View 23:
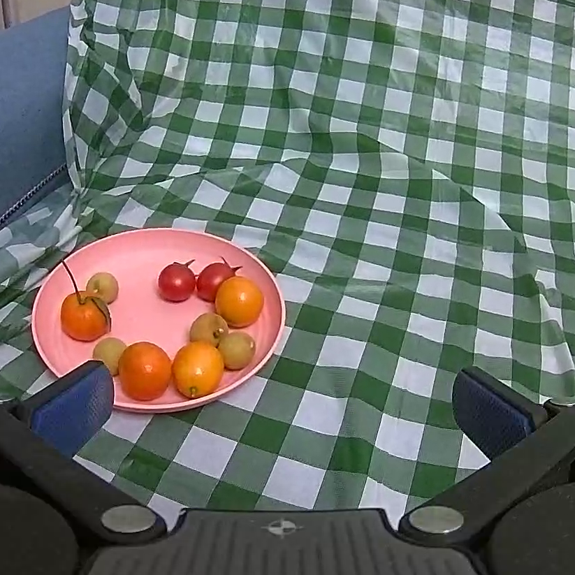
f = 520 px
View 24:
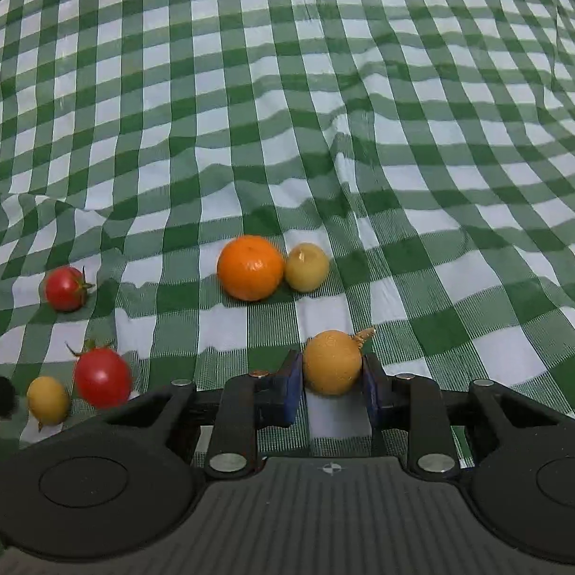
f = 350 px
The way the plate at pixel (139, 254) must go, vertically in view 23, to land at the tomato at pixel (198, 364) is down.
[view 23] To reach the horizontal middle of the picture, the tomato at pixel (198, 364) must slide right.
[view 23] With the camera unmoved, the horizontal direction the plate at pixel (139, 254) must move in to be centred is right.
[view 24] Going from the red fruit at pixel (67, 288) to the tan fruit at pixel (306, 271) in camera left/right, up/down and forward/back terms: 15.9 centimetres right, 1.1 centimetres up and 1.3 centimetres forward.
